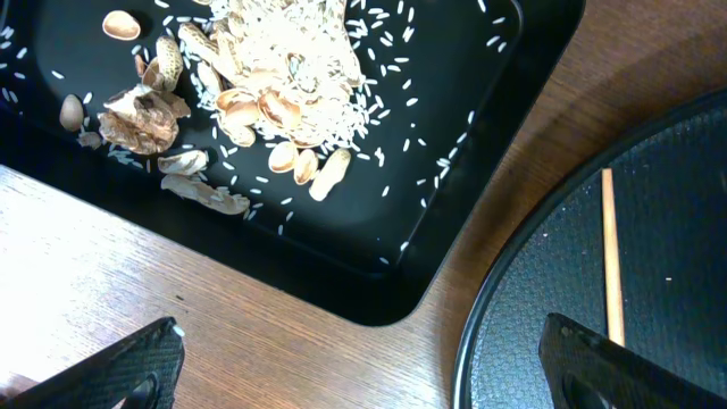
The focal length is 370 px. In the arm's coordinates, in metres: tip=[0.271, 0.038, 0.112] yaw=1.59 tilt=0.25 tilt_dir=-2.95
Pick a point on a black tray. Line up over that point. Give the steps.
Black tray: pixel (319, 261)
Where the gripper would land: (371, 221)
Error right in the picture ≈ -0.030 m
Error up in the picture ≈ -0.023 m
Picture right, in the arm's axes = (cos(yaw), sin(yaw)) = (cos(1.59), sin(1.59)) = (-0.019, 1.000)
Picture up, in the arm's axes = (-sin(yaw), cos(yaw)) = (-1.000, -0.019)
Move = error right · picture right + error up · picture up = -0.030 · (-0.019, 1.000) + (-0.023) · (-1.000, -0.019) = (0.024, -0.030) m
Goal = tip + move = (0.271, 0.038) + (0.024, -0.030) = (0.295, 0.008) m
Distance to move = √(0.024² + (-0.030)²) = 0.038 m
Lined up before moving (within 0.02 m)? 0.038 ≥ 0.02, so no
